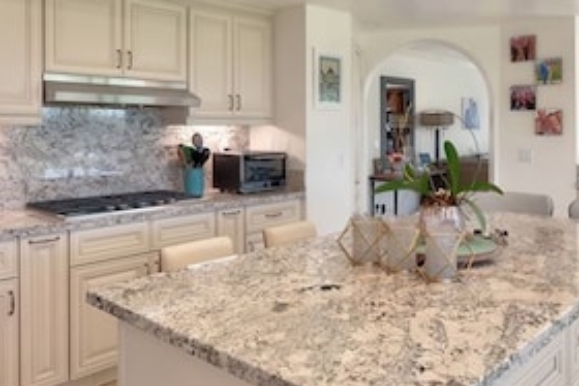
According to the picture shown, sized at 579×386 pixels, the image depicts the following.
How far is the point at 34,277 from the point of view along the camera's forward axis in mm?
2758

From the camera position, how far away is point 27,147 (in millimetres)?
3205

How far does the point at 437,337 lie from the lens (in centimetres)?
125

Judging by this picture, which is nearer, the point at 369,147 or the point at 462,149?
the point at 369,147

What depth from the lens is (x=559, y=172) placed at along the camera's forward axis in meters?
4.41

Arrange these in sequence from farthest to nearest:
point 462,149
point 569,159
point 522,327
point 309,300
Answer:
point 462,149 → point 569,159 → point 309,300 → point 522,327

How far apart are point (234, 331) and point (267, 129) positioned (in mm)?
2957

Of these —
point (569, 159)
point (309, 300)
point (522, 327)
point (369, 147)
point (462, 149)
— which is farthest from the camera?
point (462, 149)

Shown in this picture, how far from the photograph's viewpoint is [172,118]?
3.67 m

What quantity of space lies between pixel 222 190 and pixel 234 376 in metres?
2.65

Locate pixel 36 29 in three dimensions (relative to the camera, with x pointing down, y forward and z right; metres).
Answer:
(-0.88, 2.90, -1.34)

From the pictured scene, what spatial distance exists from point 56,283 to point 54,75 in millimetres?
1092

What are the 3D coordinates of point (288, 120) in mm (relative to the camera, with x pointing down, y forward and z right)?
(-547, 4013, -1)

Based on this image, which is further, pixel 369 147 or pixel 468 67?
pixel 468 67

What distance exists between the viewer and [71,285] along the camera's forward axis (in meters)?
2.88

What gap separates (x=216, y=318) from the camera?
1.40 meters

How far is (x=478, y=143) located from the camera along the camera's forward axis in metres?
8.61

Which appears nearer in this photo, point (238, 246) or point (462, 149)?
point (238, 246)

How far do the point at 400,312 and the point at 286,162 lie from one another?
265cm

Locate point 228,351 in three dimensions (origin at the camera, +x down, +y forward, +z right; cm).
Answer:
(32, 120, -12)

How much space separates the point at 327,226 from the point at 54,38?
2.25 m

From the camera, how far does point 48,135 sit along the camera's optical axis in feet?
10.8

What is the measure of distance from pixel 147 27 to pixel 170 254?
1837 millimetres
